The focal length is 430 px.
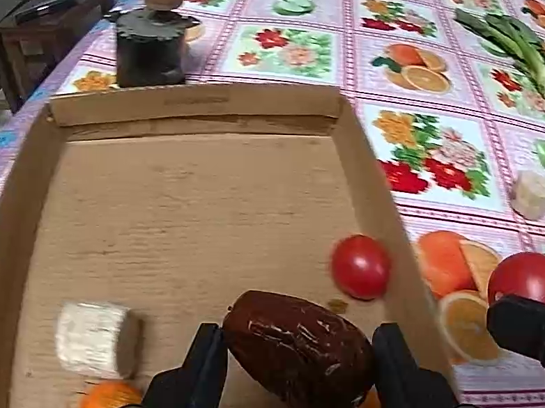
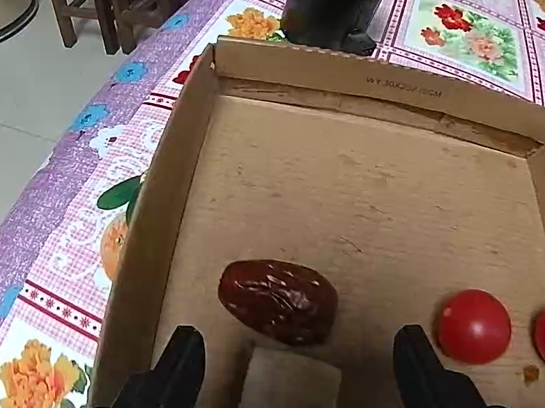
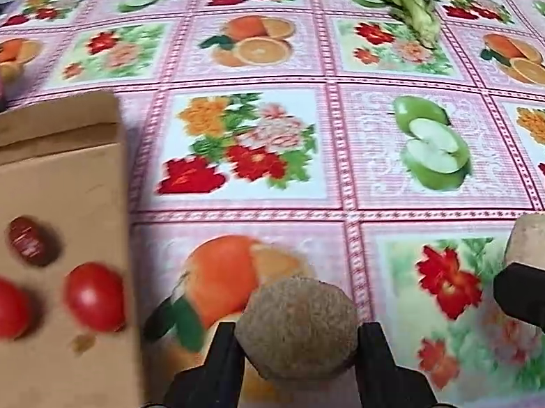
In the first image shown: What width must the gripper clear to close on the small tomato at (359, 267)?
Looks like 31 mm.
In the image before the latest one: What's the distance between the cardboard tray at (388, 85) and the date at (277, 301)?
About 128 mm, straight-line.
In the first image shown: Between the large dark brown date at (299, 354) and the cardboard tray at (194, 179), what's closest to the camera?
The large dark brown date is the nearer one.
